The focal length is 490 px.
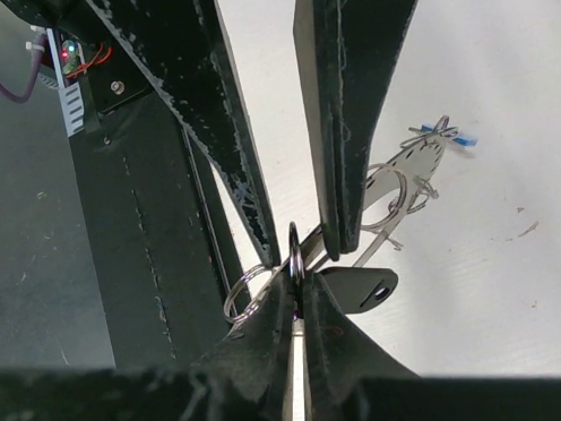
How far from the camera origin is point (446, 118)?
39.1cm

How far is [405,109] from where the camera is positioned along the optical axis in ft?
1.333

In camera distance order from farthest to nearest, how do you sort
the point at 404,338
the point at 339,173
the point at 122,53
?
1. the point at 122,53
2. the point at 404,338
3. the point at 339,173

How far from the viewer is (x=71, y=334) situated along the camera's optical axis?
50.3 cm

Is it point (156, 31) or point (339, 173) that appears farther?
point (339, 173)

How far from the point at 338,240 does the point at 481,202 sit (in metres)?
0.279

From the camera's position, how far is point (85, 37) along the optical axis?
0.518m

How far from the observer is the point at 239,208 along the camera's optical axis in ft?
0.401

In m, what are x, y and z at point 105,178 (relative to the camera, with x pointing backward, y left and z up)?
(-0.512, 0.179, 0.033)

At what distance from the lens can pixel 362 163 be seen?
115 mm

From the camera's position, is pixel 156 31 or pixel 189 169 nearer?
pixel 156 31

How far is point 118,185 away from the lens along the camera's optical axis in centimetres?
50.5

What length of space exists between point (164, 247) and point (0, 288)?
0.217 meters

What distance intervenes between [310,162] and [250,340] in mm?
348

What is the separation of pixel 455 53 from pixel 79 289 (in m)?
0.422

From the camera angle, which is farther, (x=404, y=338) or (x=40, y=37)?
(x=40, y=37)

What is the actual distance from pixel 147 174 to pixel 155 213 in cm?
4.1

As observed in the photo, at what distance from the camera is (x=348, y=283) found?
0.177m

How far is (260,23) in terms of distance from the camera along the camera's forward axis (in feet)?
1.543

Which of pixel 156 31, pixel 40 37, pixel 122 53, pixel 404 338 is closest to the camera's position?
pixel 156 31

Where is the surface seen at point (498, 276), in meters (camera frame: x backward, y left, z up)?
(-0.361, -0.166, -0.050)

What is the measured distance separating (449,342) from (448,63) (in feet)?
0.737

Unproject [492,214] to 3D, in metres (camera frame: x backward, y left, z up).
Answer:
(-0.369, -0.164, -0.003)
